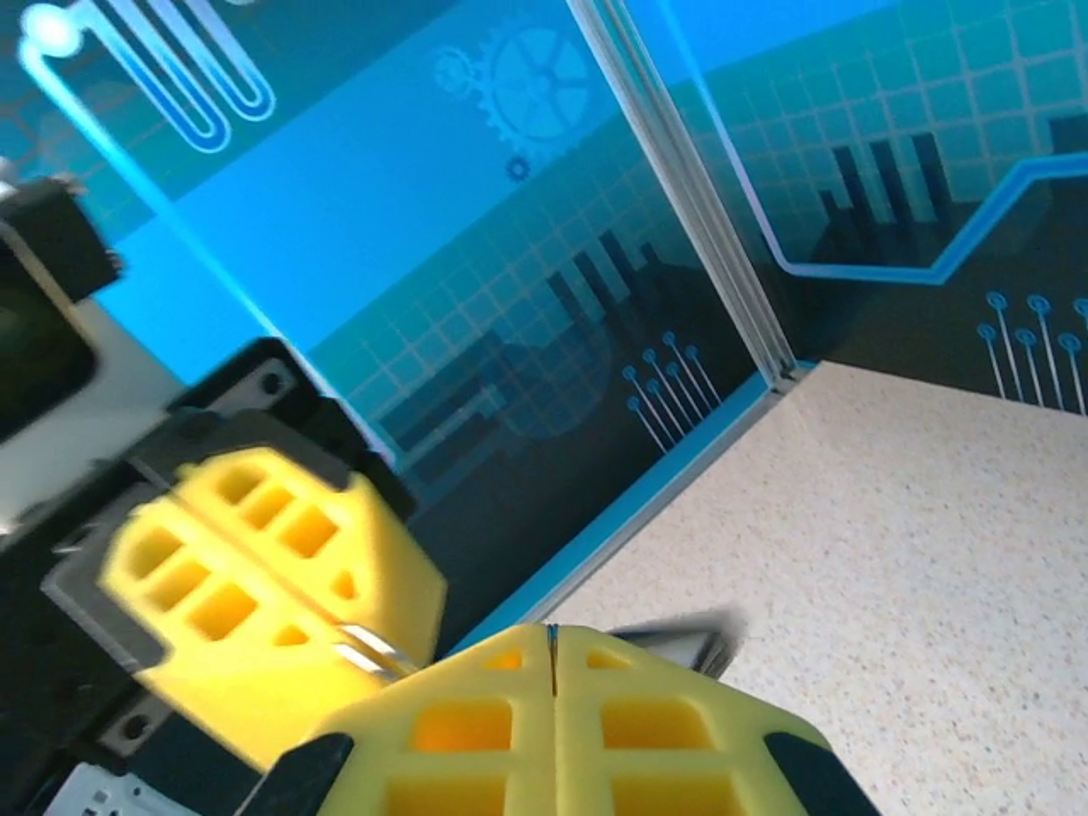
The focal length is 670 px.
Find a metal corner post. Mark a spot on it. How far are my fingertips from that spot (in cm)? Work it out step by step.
Where the fingertips would meet: pixel (556, 661), depth ≈ 9.3 cm
Metal corner post: pixel (609, 33), depth ≈ 74.2 cm
Ahead = object depth - fingertip depth = 74.2 - 9.3 = 64.9 cm
Right of the fingertips ≈ 6.9 cm
Down from the fingertips ≈ -46.4 cm
Total distance = √(ahead² + right² + down²) = √(64.9² + 6.9² + (-46.4)²) = 80.1 cm
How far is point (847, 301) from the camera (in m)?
0.776
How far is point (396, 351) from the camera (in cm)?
75.9
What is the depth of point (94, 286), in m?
0.140
